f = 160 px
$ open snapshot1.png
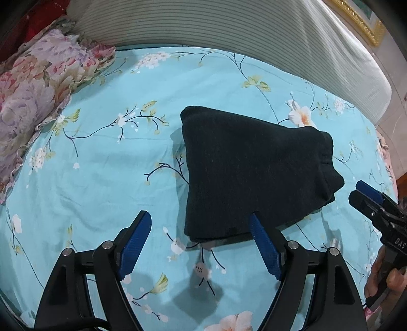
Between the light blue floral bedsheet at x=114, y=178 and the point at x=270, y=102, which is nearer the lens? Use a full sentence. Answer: For the point at x=270, y=102 versus the light blue floral bedsheet at x=114, y=178, closer to the camera is the light blue floral bedsheet at x=114, y=178.
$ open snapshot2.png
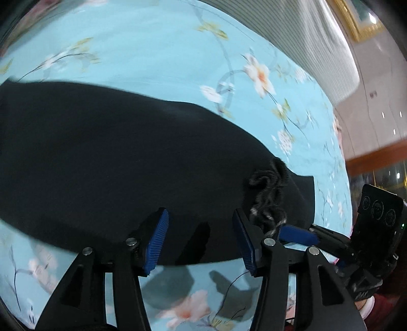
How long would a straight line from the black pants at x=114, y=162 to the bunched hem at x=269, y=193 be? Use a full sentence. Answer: The real-world distance between the black pants at x=114, y=162 and the bunched hem at x=269, y=193 is approximately 6.3 inches.
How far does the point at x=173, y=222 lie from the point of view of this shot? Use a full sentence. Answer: The distance between the camera and the point at x=173, y=222 comes out to 5.4 inches.
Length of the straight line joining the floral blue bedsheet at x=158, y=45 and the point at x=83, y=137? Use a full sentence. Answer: The floral blue bedsheet at x=158, y=45 and the point at x=83, y=137 are 6.6 inches apart.
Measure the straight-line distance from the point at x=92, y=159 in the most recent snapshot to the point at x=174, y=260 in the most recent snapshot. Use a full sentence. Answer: In the real scene, the point at x=92, y=159 in the most recent snapshot and the point at x=174, y=260 in the most recent snapshot are separated by 4.7 inches, point to point.
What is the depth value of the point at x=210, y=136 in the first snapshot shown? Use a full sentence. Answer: The camera sees the point at x=210, y=136 in the first snapshot shown at a depth of 6.5 inches.
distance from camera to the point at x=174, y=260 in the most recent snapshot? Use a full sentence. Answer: The range from the camera to the point at x=174, y=260 in the most recent snapshot is 5.3 inches.
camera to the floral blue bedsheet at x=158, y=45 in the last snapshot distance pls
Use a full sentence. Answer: The floral blue bedsheet at x=158, y=45 in the last snapshot sits 6.6 inches from the camera.
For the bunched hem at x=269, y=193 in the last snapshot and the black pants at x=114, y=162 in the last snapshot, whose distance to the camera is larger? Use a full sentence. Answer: Ranking the bunched hem at x=269, y=193 in the last snapshot and the black pants at x=114, y=162 in the last snapshot by depth, the farther comes out as the bunched hem.
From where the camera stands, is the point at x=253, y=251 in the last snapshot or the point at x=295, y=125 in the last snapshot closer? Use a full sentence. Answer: The nearer to the camera, of the point at x=253, y=251 in the last snapshot and the point at x=295, y=125 in the last snapshot, is the point at x=253, y=251 in the last snapshot.
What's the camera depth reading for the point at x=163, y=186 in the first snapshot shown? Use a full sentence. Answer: The point at x=163, y=186 in the first snapshot shown has a depth from the camera of 7.7 inches.
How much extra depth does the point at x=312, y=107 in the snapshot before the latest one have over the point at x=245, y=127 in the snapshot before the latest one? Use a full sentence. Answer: The difference in camera distance, the point at x=312, y=107 in the snapshot before the latest one minus the point at x=245, y=127 in the snapshot before the latest one, is 5.5 inches.
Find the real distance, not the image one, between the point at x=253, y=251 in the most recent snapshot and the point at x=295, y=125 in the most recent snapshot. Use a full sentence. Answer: Going straight from the point at x=253, y=251 in the most recent snapshot to the point at x=295, y=125 in the most recent snapshot covers 13.8 inches.
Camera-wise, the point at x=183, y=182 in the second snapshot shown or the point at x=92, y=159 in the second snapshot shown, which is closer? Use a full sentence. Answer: Out of the point at x=183, y=182 in the second snapshot shown and the point at x=92, y=159 in the second snapshot shown, closest to the camera is the point at x=92, y=159 in the second snapshot shown.
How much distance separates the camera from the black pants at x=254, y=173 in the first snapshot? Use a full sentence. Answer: The black pants at x=254, y=173 in the first snapshot sits 6.5 inches from the camera.
